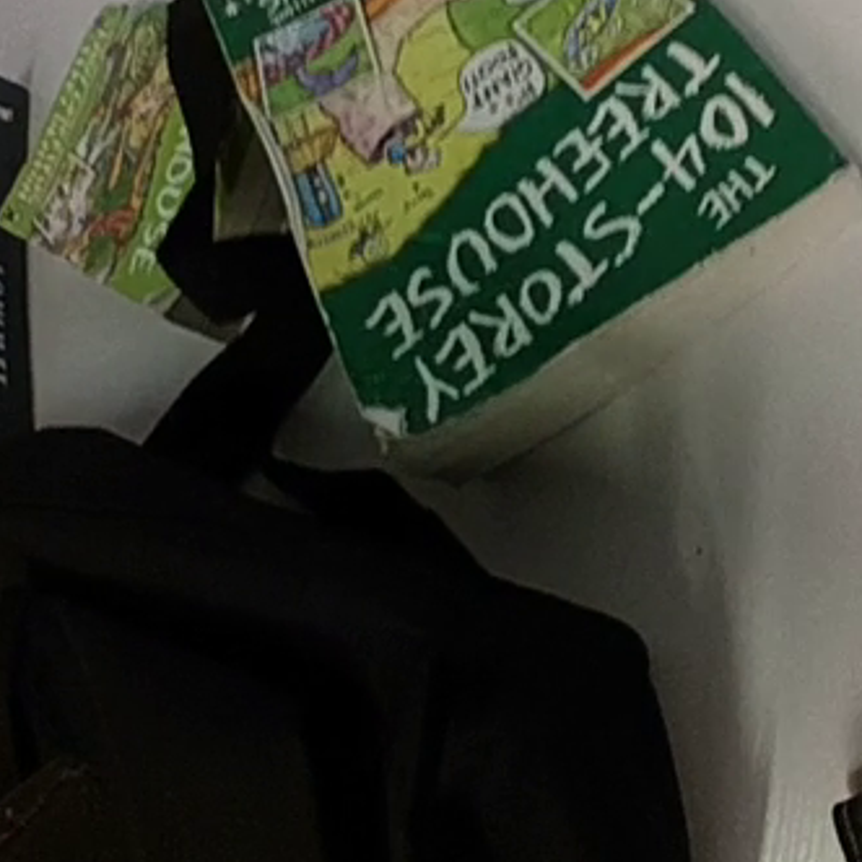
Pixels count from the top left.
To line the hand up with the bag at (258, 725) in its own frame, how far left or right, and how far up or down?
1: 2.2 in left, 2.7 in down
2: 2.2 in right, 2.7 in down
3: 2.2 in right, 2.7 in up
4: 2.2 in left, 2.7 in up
1
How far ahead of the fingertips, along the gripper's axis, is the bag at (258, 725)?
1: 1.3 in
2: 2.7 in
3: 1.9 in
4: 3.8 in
2
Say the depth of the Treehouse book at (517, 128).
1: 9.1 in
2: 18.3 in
1
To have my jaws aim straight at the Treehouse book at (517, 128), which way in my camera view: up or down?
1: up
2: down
1
